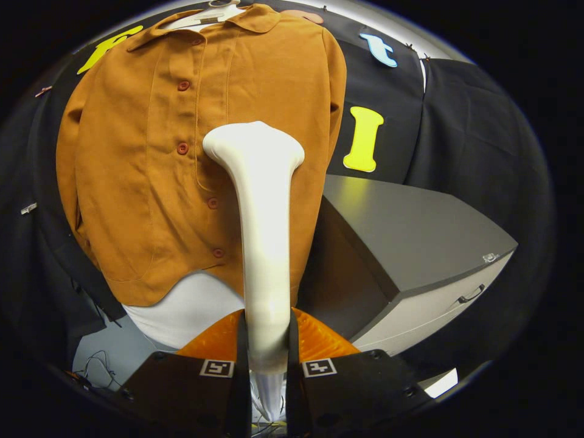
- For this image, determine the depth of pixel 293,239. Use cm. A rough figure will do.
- Its depth is about 27 cm.
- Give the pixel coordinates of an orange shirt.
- 149,182
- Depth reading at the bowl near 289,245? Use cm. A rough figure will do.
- This image doesn't seem to have a bowl in it.
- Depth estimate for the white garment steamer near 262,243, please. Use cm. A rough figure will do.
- I'd estimate 13 cm.
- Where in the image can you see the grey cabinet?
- 411,243
